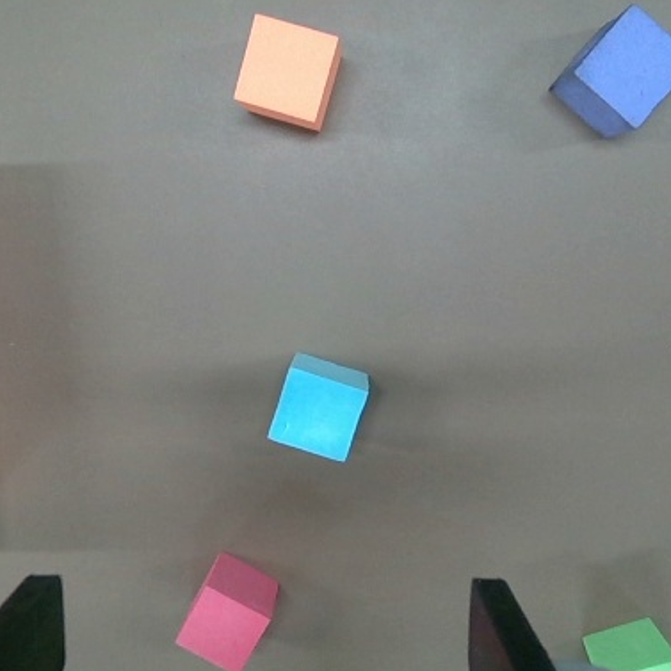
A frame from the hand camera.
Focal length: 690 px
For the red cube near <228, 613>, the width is 6 cm.
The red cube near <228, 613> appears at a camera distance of 54 cm.
